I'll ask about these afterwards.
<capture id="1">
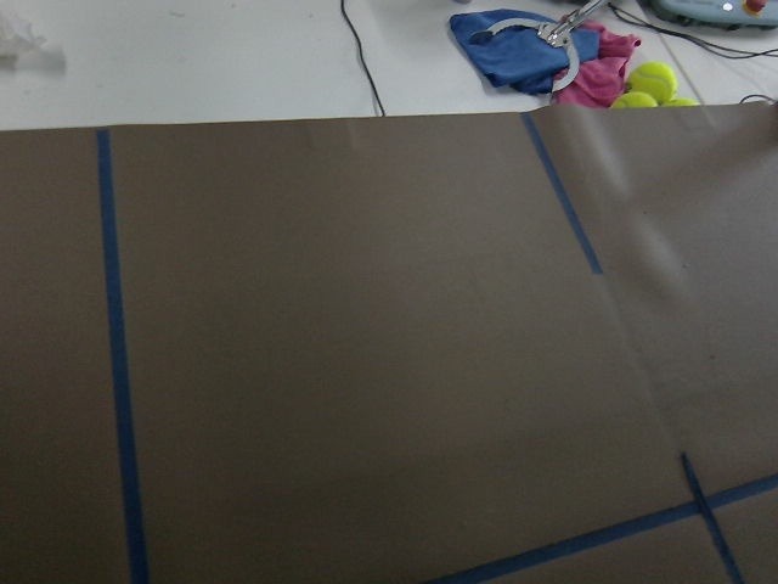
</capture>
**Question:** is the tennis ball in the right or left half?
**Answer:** right

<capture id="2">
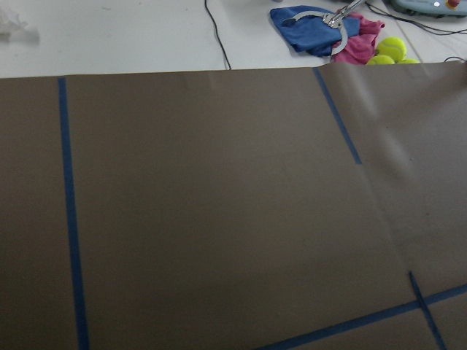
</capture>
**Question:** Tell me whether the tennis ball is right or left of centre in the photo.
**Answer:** right

